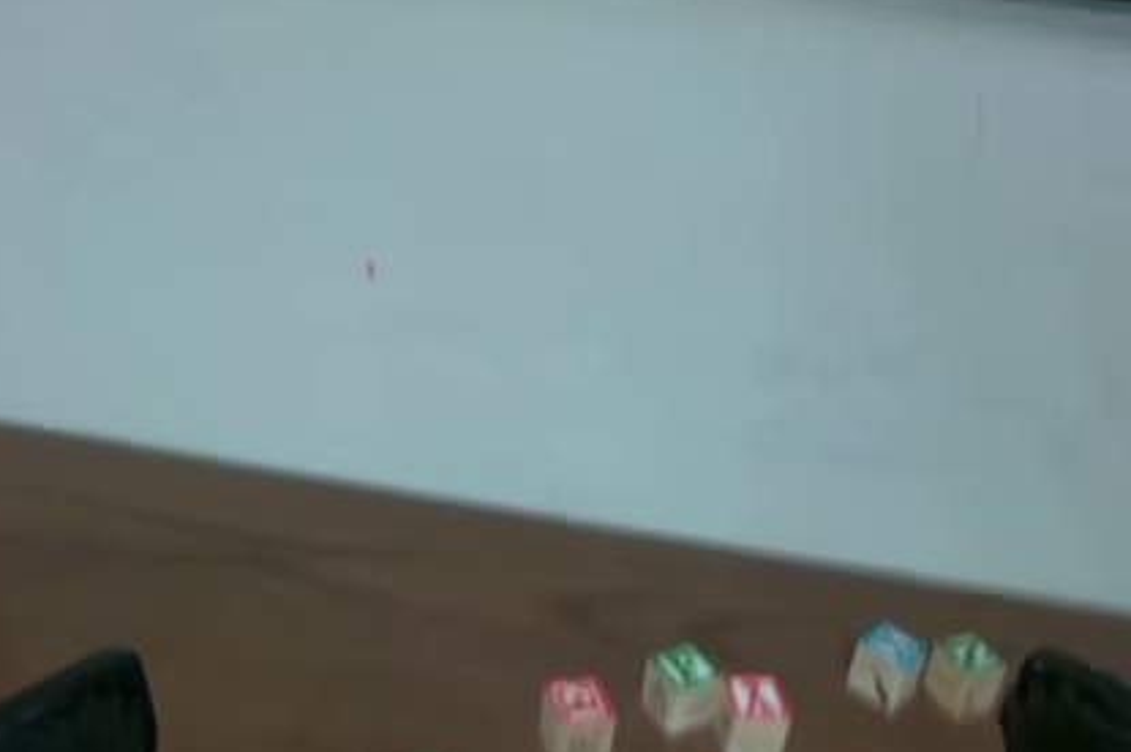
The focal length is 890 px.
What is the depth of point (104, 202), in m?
0.613
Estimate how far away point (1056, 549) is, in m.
0.606
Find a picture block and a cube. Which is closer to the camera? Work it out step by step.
Picture block: pixel (889, 655), depth: about 50.1 cm
Cube: pixel (576, 698), depth: about 44.5 cm
Depths: 44.5 < 50.1
Closer: cube
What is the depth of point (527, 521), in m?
0.642
